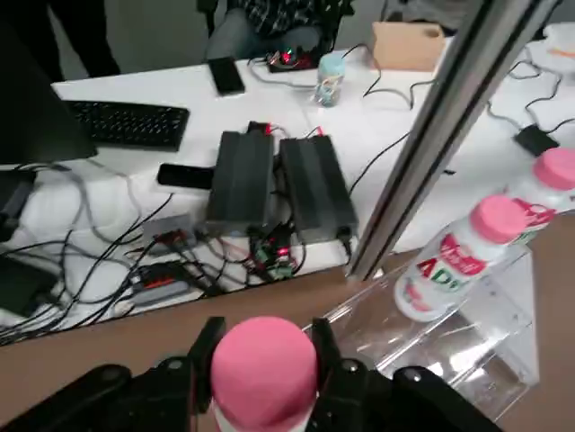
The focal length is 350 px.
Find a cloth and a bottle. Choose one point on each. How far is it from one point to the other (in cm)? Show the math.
Cloth: pixel (272, 17), depth ≈ 130.7 cm
Bottle: pixel (472, 243), depth ≈ 30.4 cm
Offset in the image plane ≈ 81.7 cm
Depth offset = 130.7 − 30.4 = 100.3 cm
Distance = √(offset in the image plane² + depth offset²) = √(81.7² + 100.3²) = 129.4 cm
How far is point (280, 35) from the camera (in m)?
1.34
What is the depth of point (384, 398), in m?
0.10
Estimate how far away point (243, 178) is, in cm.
71.8
